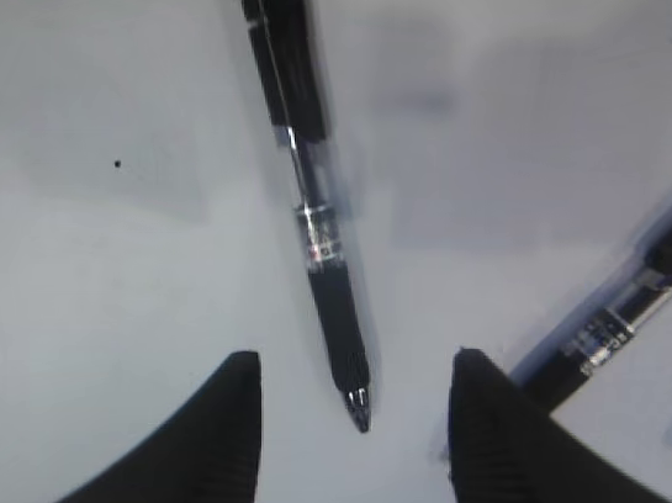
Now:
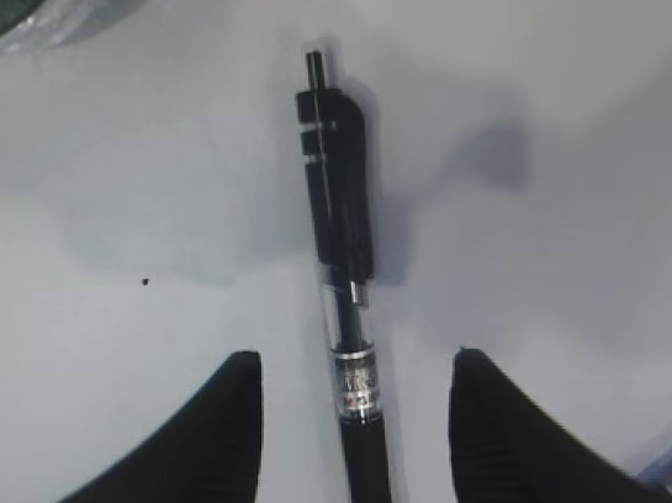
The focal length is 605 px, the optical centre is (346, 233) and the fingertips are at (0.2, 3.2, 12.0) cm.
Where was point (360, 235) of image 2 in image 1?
[308, 96]
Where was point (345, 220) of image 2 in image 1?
[293, 83]
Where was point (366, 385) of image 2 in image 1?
[328, 237]
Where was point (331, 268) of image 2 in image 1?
[284, 129]
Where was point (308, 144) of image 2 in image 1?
[249, 9]
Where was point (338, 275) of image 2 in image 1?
[292, 135]
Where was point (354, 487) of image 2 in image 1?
[326, 331]
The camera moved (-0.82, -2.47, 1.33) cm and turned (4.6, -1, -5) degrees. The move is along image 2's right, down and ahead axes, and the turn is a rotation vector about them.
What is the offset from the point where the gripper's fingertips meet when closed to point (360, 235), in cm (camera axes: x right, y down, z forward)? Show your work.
Same point in image 1: (308, 96)
Lens distortion: small
Without the rotation = (308, 96) rotated by (-4.6, 1, 5) degrees = (329, 144)
Shift in y = 144 - 235 = -91 px
Pixels from centre = 144 - 233 = -89 px
Depth = (focal length * move down - pixels from centre * move ahead) / shift = (605 * (-2.47) - (-89) * 1.33) / (-91) = (-1494.35 - (-118.37)) / (-91) = -1375.98 / (-91) = 15.1 cm
Right of the camera = (x - centre x) * depth / focal length = (360 - 346) * 15.1 / 605 = 0.3 cm
Down from the camera = (y - centre y) * depth / focal length = (235 - 233) * 15.1 / 605 = 0.0 cm
From the fingertips = (right, down, depth) - fingertips = (0.3, 0.0, 15.1) - (0.2, 3.2, 12.0) = (0.1, -3.2, 3.1) cm
Would the fingertips close on that exact spot? no
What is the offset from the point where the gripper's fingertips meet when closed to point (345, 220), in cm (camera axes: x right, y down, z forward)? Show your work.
Same point in image 1: (293, 83)
Lens distortion: small
Without the rotation = (293, 83) rotated by (-4.6, 1, 5) degrees = (315, 130)
Shift in y = 130 - 220 = -90 px
Pixels from centre = 130 - 233 = -103 px
Depth = (focal length * move down - pixels from centre * move ahead) / shift = (605 * (-2.47) - (-103) * 1.33) / (-90) = (-1494.35 - (-136.99)) / (-90) = -1357.36 / (-90) = 15.1 cm
Right of the camera = (x - centre x) * depth / focal length = (345 - 346) * 15.1 / 605 = 0.0 cm
Down from the camera = (y - centre y) * depth / focal length = (220 - 233) * 15.1 / 605 = -0.3 cm
From the fingertips = (right, down, depth) - fingertips = (0.0, -0.3, 15.1) - (0.2, 3.2, 12.0) = (-0.2, -3.5, 3.1) cm
Would the fingertips close on that exact spot? no
